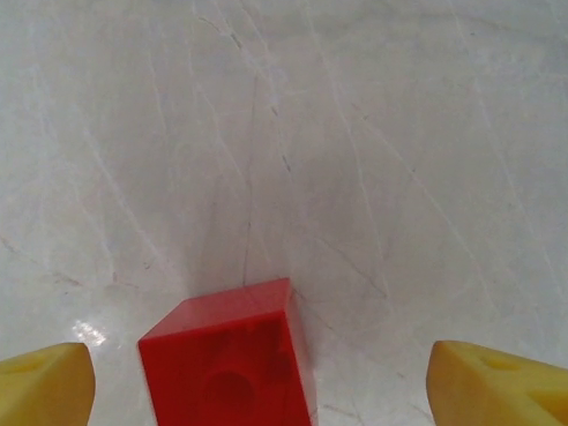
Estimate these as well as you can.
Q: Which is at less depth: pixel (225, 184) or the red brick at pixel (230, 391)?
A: the red brick at pixel (230, 391)
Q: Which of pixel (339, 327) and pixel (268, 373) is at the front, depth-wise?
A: pixel (268, 373)
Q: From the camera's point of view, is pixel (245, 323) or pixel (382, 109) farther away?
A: pixel (382, 109)
